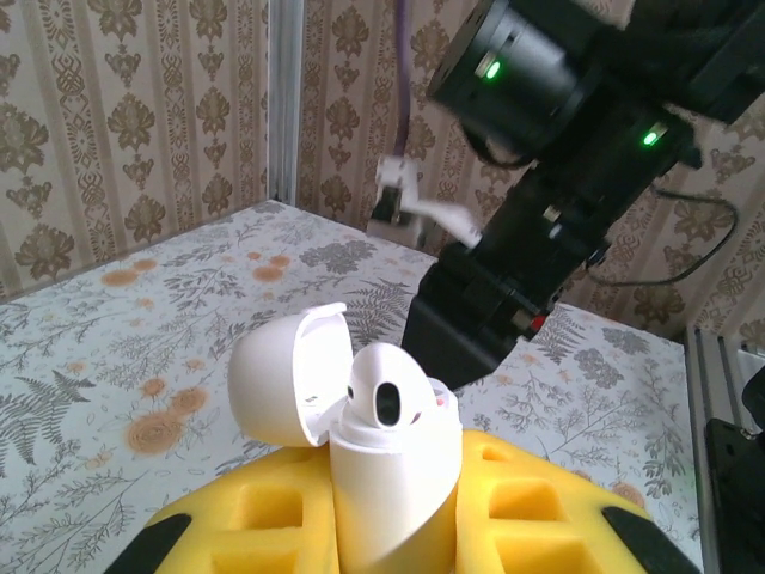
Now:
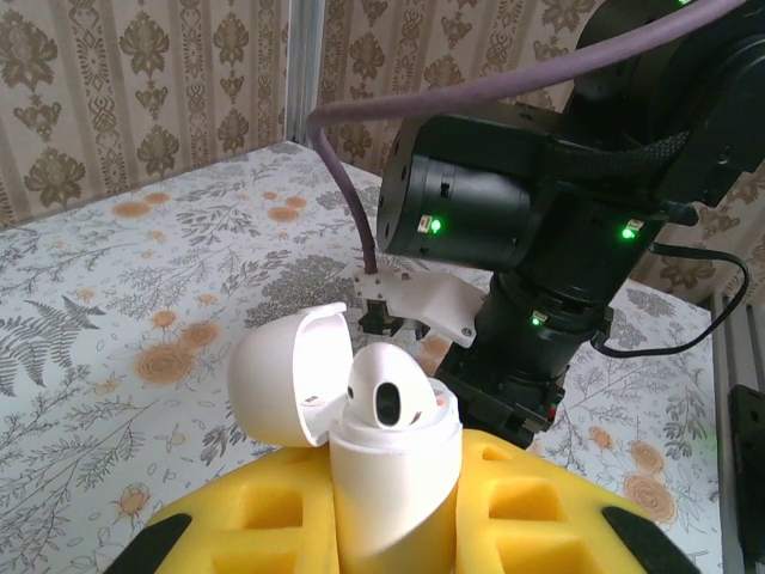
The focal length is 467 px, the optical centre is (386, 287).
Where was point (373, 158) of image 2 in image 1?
[354, 210]
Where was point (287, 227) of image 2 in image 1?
[272, 287]
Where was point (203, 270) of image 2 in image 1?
[191, 335]
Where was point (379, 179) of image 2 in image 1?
[360, 233]
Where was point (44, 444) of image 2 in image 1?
[35, 524]
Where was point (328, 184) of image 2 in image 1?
[311, 241]
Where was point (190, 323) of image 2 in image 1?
[179, 390]
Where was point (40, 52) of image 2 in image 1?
[32, 137]
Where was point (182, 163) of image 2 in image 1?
[168, 228]
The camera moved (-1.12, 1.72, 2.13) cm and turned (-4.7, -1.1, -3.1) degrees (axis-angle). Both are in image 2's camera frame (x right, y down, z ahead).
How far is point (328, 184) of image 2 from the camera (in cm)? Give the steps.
Same point in image 1: (311, 241)
Lens distortion: small
With the camera's turn undone = (311, 241) rotated by (4.7, 1.1, 3.1) degrees = (323, 198)
Parallax in y = 198 - 184 = 14 px
Pixels from centre = 198 - 287 = -89 px
Depth = (focal length * move down - pixels from centre * move ahead) / parallax = (467 * 1.72 - (-89) * 2.13) / 14 = (803.24 - (-189.57)) / 14 = 992.81 / 14 = 70.9 cm
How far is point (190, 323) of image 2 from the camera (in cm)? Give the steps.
Same point in image 1: (179, 390)
Lens distortion: small
With the camera's turn undone = (179, 390) rotated by (4.7, 1.1, 3.1) degrees = (188, 339)
Parallax in y = 339 - 323 = 16 px
Pixels from centre = 339 - 287 = 52 px
Depth = (focal length * move down - pixels from centre * move ahead) / parallax = (467 * 1.72 - 52 * 2.13) / 16 = (803.24 - 110.76) / 16 = 692.48 / 16 = 43.3 cm
